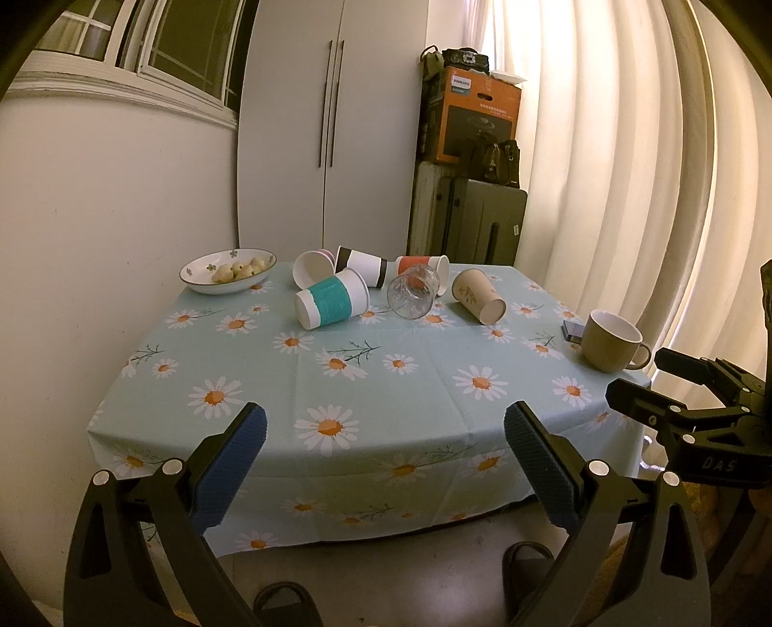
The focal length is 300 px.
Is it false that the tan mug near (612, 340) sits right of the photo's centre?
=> no
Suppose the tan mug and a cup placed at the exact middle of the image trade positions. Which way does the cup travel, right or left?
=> right
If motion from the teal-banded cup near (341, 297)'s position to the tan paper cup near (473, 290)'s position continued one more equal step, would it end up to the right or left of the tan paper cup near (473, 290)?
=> right
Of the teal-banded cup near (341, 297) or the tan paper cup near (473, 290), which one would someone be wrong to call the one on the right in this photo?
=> the teal-banded cup
